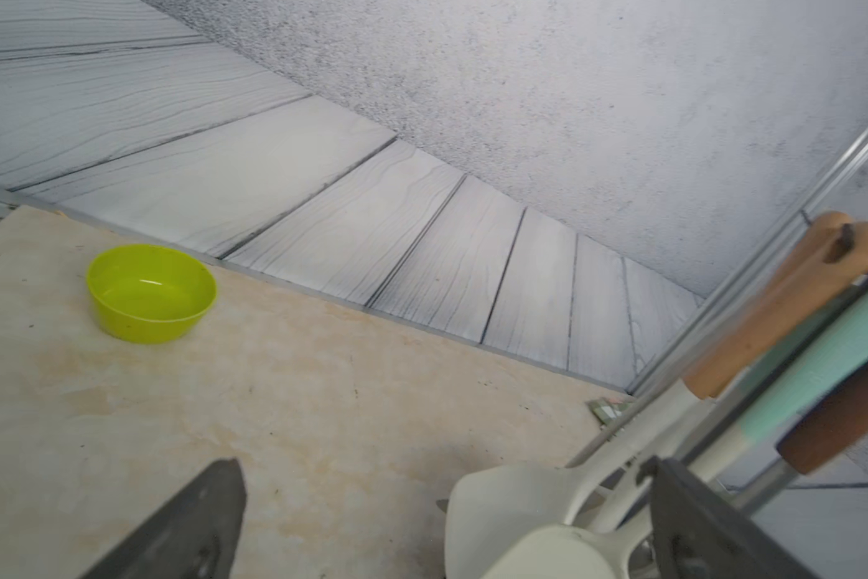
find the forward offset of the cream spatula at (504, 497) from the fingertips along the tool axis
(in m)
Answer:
0.149 m.
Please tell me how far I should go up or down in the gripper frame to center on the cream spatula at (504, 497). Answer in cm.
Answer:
Down by 24.3 cm.
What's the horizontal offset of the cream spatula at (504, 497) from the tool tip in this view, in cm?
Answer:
Right by 5.9 cm.
